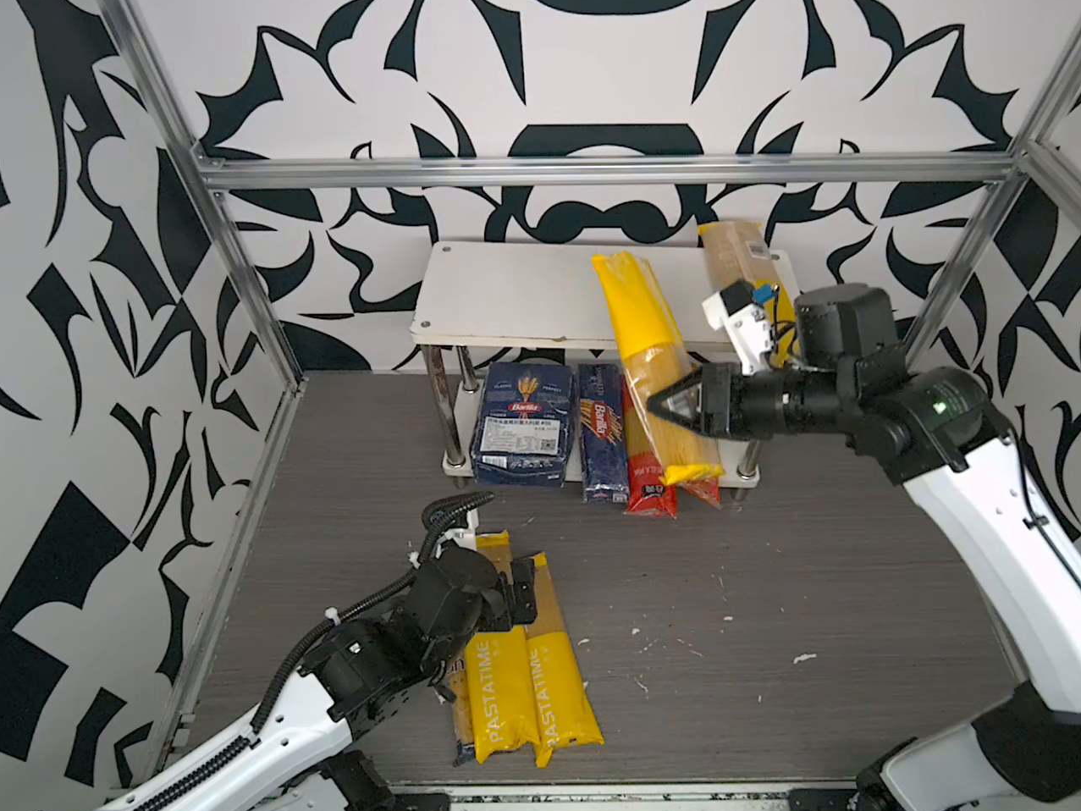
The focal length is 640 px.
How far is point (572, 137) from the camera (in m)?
0.936
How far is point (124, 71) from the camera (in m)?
0.825
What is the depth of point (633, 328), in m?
0.665
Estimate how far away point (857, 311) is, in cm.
47.1
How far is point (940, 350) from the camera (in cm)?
116.3
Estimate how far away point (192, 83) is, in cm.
87.0
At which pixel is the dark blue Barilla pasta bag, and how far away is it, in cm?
(522, 410), 99.6 cm
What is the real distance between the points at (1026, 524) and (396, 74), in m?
0.880
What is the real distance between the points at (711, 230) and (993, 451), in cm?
56.3
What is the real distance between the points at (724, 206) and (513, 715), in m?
0.807
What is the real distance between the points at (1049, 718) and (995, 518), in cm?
15.7
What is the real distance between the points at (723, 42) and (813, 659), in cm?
83.1
